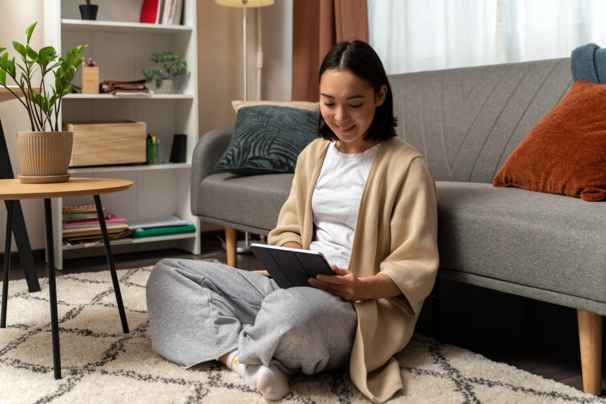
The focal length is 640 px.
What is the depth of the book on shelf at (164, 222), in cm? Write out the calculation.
Endpoints: (128, 226), (188, 220)
True span ≈ 29.5 cm
Span in pixels = sqrt((188 - 128)^2 + (226 - 220)^2) = 60 px
Depth = focal length * true span / span in pixels = 640 * 29.5 / 60 = 314.7 cm
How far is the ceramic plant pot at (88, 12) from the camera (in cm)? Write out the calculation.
Endpoints: (79, 8), (98, 8)
True span ≈ 8.6 cm
Span in pixels = 98 - 79 = 19 px
Depth = focal length * true span / span in pixels = 640 * 8.6 / 19 = 289.7 cm
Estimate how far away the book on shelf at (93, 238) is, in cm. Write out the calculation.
Endpoints: (62, 241), (134, 233)
True span ≈ 32.3 cm
Span in pixels = sqrt((134 - 62)^2 + (241 - 233)^2) = 72 px
Depth = focal length * true span / span in pixels = 640 * 32.3 / 72 = 287.1 cm
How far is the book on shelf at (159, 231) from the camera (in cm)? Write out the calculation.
Endpoints: (130, 234), (195, 228)
True span ≈ 31.4 cm
Span in pixels = sqrt((195 - 130)^2 + (234 - 228)^2) = 65 px
Depth = focal length * true span / span in pixels = 640 * 31.4 / 65 = 309.2 cm
